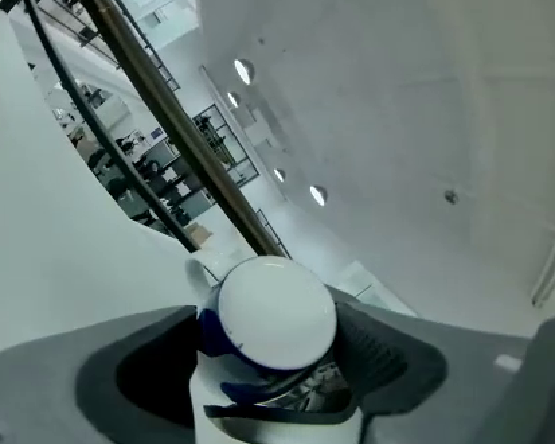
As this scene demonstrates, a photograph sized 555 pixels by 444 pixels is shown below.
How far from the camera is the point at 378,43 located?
1988 millimetres

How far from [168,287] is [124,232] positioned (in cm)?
16.9

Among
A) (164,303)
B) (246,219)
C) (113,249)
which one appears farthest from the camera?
(246,219)

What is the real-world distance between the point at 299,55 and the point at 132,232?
414.6 centimetres

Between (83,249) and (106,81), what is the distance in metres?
4.772

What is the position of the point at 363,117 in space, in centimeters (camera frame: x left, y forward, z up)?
(-146.9, 304.6, 174.2)

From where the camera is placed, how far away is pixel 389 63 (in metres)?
2.093

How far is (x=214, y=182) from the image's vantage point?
545 millimetres

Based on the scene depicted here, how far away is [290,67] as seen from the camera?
342.0cm

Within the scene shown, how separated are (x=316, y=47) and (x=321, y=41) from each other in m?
0.178

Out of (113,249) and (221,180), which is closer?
(113,249)

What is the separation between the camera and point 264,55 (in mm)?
3606

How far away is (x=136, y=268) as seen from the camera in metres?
0.363

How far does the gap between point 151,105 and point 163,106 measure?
37 millimetres

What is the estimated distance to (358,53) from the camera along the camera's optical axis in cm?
230.9

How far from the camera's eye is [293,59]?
3.230m

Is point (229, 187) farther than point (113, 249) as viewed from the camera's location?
Yes

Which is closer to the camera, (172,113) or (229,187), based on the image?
(172,113)

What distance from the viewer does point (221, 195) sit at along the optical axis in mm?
568

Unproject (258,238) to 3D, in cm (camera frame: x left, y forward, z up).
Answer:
(6.1, 65.3, -5.5)

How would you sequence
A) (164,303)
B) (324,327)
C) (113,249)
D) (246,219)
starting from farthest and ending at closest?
(246,219) → (164,303) → (113,249) → (324,327)

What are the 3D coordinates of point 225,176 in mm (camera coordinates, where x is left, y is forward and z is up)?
(149, 555, 128)

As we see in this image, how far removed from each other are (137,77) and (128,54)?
0.235 feet
